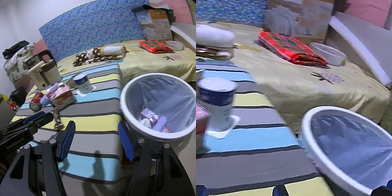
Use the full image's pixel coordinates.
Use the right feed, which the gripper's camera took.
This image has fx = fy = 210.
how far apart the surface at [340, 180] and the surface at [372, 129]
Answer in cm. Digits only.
23.0
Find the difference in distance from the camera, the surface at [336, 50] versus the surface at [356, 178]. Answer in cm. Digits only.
91.2
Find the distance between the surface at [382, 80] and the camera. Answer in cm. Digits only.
110.6
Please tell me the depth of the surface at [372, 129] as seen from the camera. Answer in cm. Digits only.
44.3
